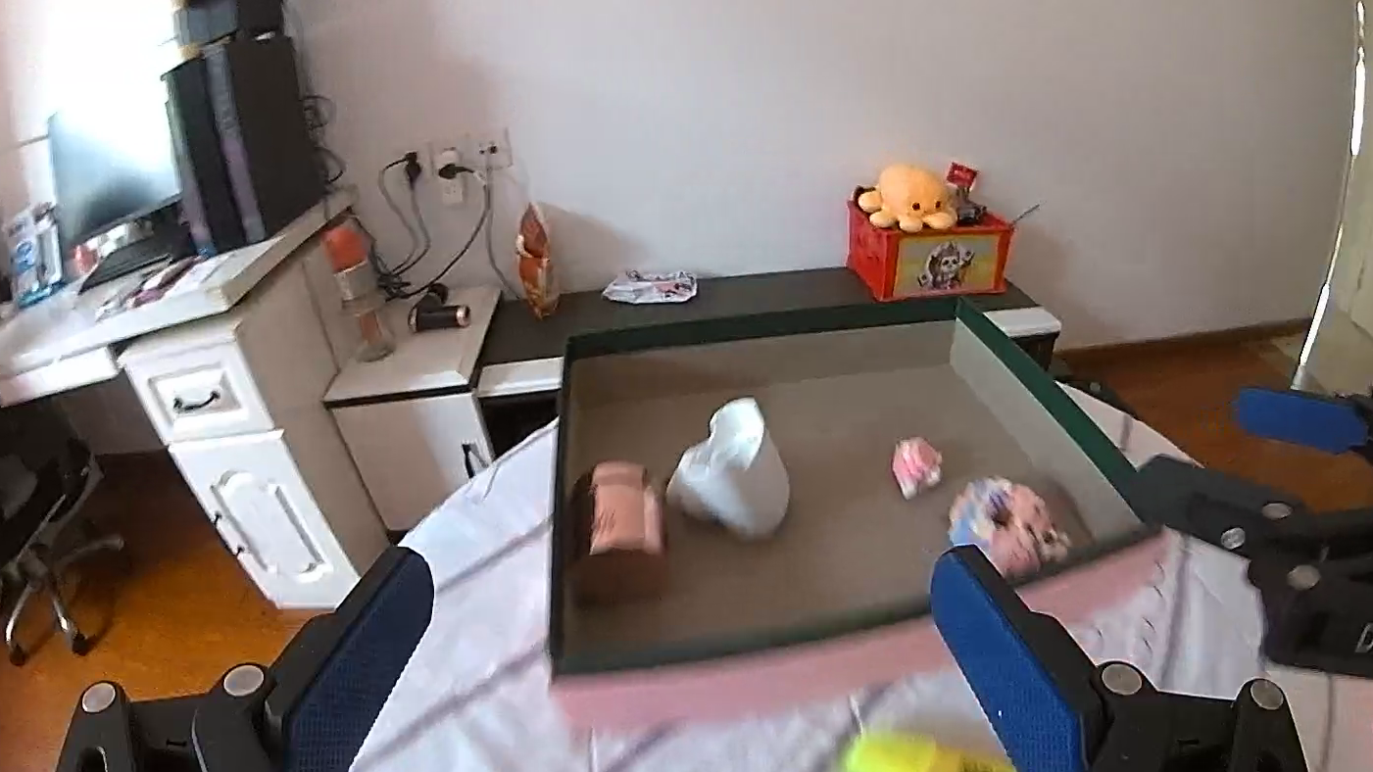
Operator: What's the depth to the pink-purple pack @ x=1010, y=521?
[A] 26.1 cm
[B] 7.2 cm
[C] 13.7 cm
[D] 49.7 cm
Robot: A
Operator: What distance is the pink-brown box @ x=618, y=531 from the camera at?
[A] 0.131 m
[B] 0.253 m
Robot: B
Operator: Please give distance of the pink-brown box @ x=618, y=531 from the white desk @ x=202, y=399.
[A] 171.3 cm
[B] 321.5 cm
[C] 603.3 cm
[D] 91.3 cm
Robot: D
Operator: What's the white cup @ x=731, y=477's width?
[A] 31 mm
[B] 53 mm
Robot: B
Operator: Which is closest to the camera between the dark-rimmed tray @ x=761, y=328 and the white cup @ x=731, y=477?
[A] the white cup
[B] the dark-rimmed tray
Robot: A
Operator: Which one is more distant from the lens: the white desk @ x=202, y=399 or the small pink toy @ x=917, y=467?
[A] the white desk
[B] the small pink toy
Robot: A
